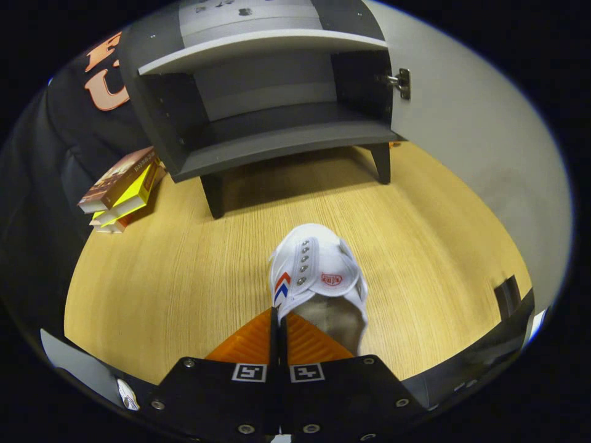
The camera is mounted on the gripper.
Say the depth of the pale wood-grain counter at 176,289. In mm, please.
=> That's 257 millimeters.
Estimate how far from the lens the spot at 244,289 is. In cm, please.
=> 25.2 centimeters.
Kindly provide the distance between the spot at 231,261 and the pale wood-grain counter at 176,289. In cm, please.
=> Around 10.7 centimeters.
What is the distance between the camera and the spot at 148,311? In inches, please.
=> It's roughly 9.0 inches from the lens.
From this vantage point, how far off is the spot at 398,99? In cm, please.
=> Estimated at 22.2 centimeters.
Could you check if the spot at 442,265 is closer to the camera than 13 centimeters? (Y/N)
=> N
